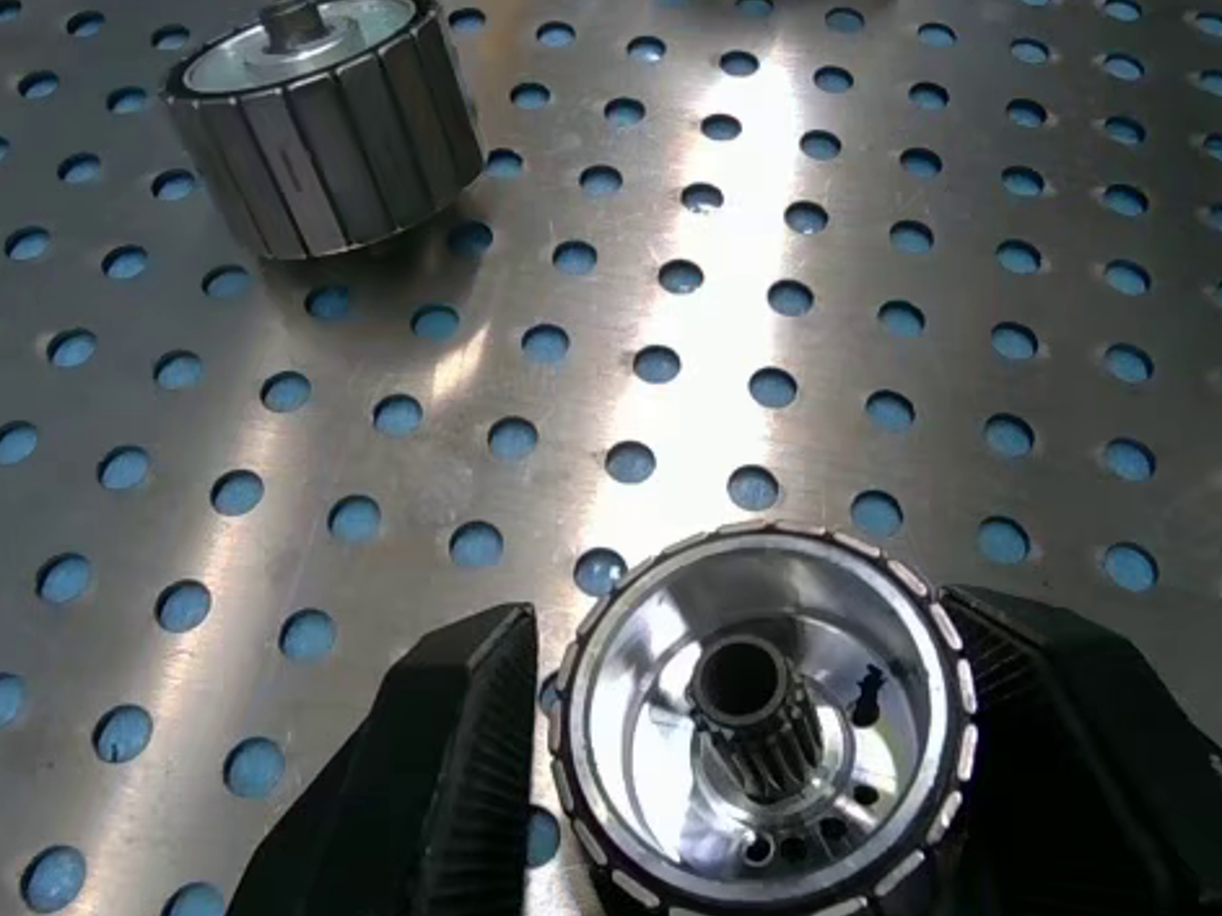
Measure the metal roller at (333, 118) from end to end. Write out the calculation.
Physical size ≈ 3.6 cm
Edges: (203, 173), (455, 68)
Size in the image = √((455 − 203)² + (173 − 68)²) = 273 px
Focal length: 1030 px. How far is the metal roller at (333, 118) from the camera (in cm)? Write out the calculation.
Distance from the camera = focal length × physical size / size in the image = 1030 × 3.6 / 273 = 13.6 cm
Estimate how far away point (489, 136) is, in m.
0.162
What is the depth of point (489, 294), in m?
0.144
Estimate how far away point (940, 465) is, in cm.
12.7
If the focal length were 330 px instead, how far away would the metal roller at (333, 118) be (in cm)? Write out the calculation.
Distance from the camera = focal length × physical size / size in the image = 330 × 3.6 / 273 = 4.4 cm
